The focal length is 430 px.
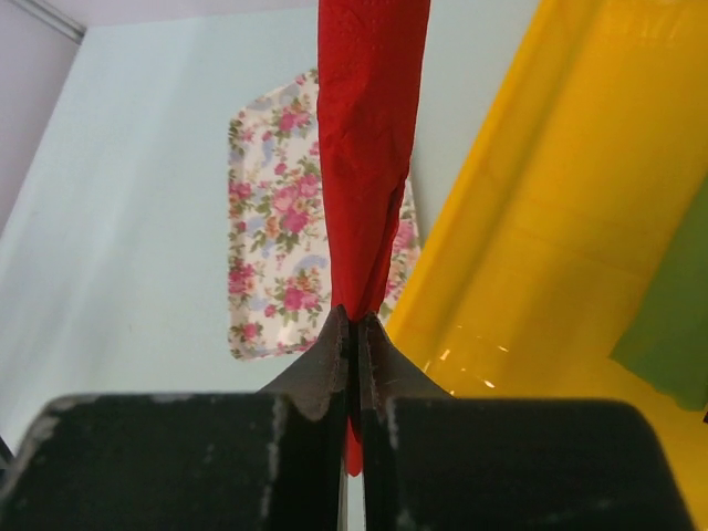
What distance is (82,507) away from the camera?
2.9 cm

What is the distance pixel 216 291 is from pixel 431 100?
0.983ft

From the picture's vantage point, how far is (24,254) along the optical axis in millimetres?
761

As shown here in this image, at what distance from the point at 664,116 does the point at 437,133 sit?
16.5cm

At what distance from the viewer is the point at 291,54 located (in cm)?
50.6

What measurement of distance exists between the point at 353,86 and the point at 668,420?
0.27 metres

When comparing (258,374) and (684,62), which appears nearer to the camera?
(684,62)

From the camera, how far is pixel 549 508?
2.9 centimetres

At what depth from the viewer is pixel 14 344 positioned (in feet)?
2.30

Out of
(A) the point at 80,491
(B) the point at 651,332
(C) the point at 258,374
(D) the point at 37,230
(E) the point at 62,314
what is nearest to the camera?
(A) the point at 80,491

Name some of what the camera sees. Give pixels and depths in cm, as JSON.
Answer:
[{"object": "paper napkin", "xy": [371, 166], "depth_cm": 11.4}]

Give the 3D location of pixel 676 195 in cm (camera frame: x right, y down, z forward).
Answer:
(20.4, -4.7, 27.5)

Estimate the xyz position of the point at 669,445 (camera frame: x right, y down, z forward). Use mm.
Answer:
(179, 102, 247)

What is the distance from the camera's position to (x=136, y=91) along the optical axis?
26.99 inches

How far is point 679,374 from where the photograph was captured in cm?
23.3

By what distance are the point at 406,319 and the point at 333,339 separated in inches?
7.28

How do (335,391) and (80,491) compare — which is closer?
(80,491)

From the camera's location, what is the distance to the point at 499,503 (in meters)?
0.03
